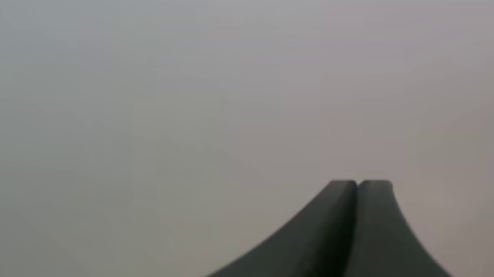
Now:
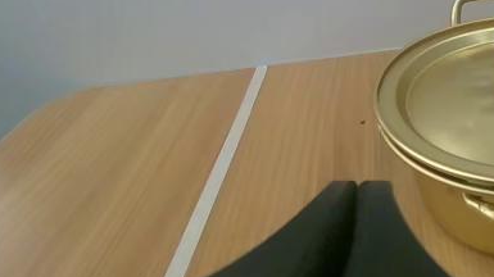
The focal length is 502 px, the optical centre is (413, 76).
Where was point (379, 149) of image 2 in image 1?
out of view
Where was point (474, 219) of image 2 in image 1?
out of view
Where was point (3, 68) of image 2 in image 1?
out of view
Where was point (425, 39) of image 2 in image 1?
out of view
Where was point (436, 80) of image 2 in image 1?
out of view
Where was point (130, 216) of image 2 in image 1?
out of view
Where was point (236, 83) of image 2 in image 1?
out of view
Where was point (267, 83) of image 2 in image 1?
out of view
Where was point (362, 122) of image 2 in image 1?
out of view
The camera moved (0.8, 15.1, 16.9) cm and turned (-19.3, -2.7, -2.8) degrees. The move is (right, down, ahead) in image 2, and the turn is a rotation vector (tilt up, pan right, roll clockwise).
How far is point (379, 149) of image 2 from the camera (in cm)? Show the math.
Match in image 1: out of view, so can't triangulate
Estimated depth ≈ 36.5 cm
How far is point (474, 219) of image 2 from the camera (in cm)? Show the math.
Match in image 1: out of view, so can't triangulate
Estimated depth ≈ 24.7 cm
